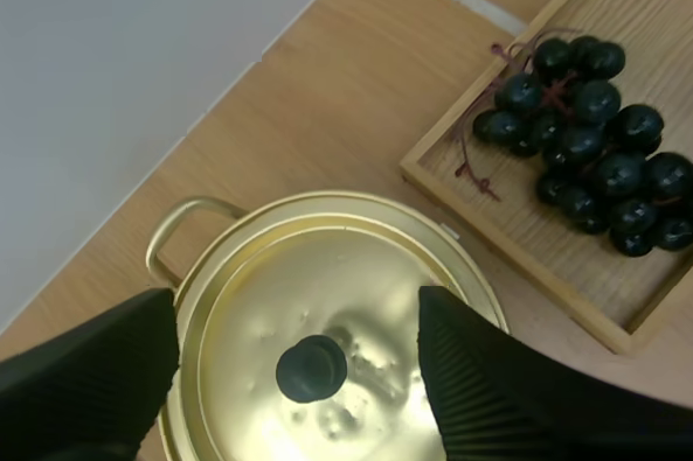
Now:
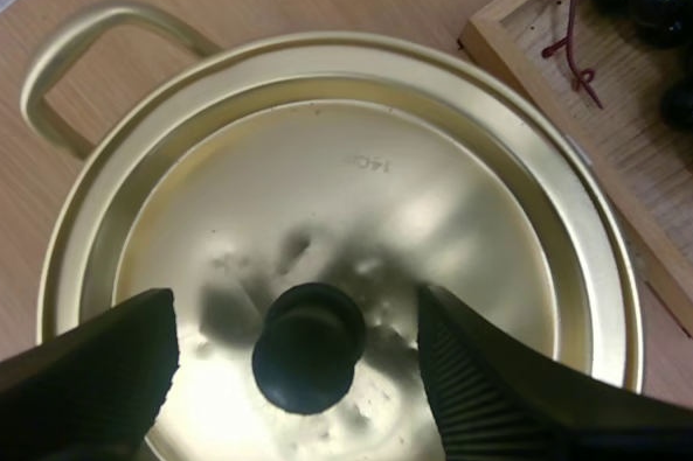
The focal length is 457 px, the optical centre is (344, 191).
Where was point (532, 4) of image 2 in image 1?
[440, 145]
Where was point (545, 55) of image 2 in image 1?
[457, 174]
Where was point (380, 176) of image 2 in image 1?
[344, 267]
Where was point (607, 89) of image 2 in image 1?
[501, 188]
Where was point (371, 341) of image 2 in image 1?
[350, 365]
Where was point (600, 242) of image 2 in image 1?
[475, 282]
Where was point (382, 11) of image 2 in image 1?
[350, 166]
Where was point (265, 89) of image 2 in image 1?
[274, 229]
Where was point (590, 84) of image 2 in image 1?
[489, 188]
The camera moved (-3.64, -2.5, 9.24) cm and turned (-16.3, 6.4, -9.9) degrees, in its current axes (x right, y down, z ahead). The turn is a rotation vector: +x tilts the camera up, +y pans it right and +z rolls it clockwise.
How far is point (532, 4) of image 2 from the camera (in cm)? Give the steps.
In image 1: (440, 145)
Lens distortion: small
Without the rotation = (440, 145) rotated by (16.3, -6.4, 9.9) degrees = (411, 23)
Parallax in x = 411 - 532 = -121 px
Pixels from centre = 411 - 344 = 67 px
Depth = (focal length * move right - pixels from centre * move ahead) / parallax = (457 * (-3.64) - 67 * 9.24) / (-121) = (-1663.48 - 619.08) / (-121) = -2282.56 / (-121) = 18.9 cm
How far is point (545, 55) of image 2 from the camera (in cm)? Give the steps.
In image 1: (457, 174)
Lens distortion: small
Without the rotation = (457, 174) rotated by (16.3, -6.4, 9.9) degrees = (421, 57)
Parallax in x = 421 - 545 = -124 px
Pixels from centre = 421 - 344 = 77 px
Depth = (focal length * move right - pixels from centre * move ahead) / parallax = (457 * (-3.64) - 77 * 9.24) / (-124) = (-1663.48 - 711.48) / (-124) = -2374.96 / (-124) = 19.2 cm
